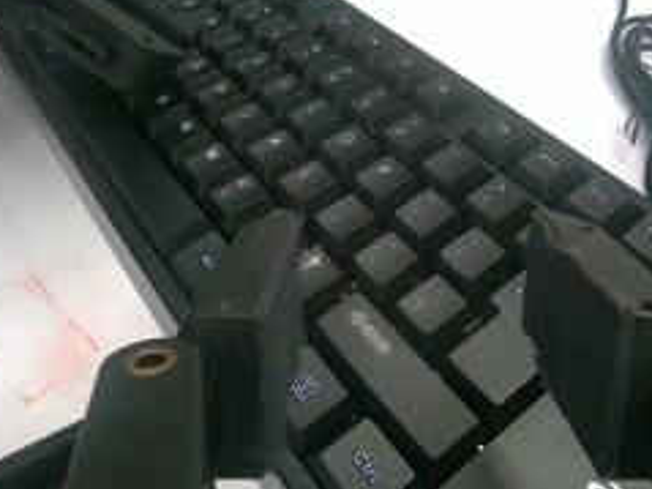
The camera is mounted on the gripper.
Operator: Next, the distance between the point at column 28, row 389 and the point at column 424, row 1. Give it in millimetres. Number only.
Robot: 231
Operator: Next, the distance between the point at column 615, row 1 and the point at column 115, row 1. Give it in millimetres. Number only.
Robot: 222
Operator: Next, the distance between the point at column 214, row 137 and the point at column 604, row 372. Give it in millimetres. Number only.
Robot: 157
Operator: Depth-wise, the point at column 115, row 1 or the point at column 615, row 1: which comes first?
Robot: point at column 115, row 1
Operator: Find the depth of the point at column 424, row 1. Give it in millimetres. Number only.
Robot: 279
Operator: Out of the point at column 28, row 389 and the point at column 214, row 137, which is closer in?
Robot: point at column 28, row 389
